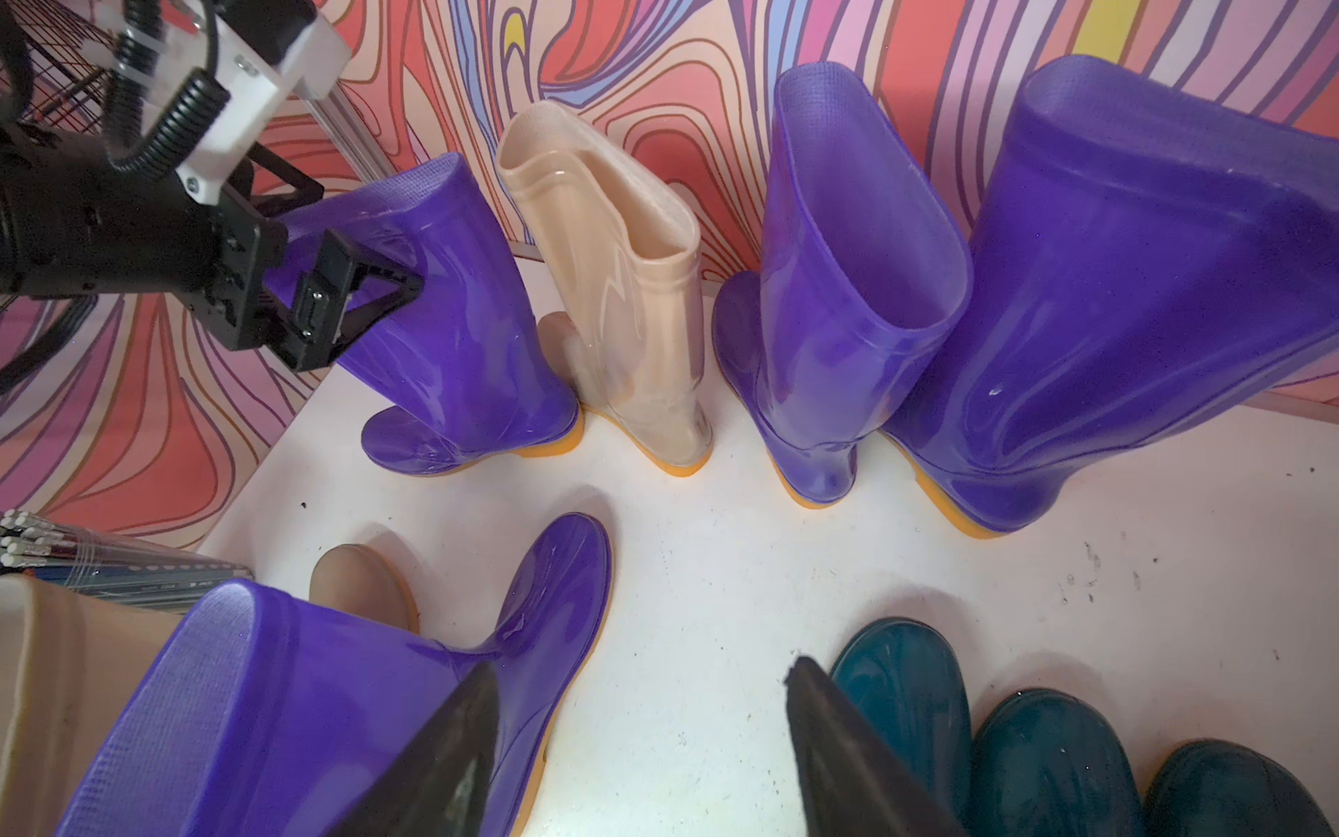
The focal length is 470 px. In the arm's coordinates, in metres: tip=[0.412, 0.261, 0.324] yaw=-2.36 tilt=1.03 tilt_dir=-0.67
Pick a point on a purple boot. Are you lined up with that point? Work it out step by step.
Purple boot: pixel (448, 312)
Spot straight below the gripper: (722, 717)
Gap right in the image ~ -0.156 m
Gap up in the image ~ 0.213 m
Image right, in the arm's axes = (cos(yaw), sin(yaw)) = (cos(-2.36), sin(-2.36)) = (-0.710, -0.704)
Image up, in the arm's axes = (-sin(yaw), cos(yaw)) = (0.704, -0.710)
Move = gap right * image right + gap up * image up = -0.156 * (-0.710, -0.704) + 0.213 * (0.704, -0.710) = (0.261, -0.041) m
Target = tip + move = (0.412, 0.261) + (0.261, -0.041) = (0.673, 0.220) m
Distance to move = sqrt(0.261**2 + (-0.041)**2) = 0.264 m
Lined up (within 0.02 m)? 0.264 >= 0.02, so no
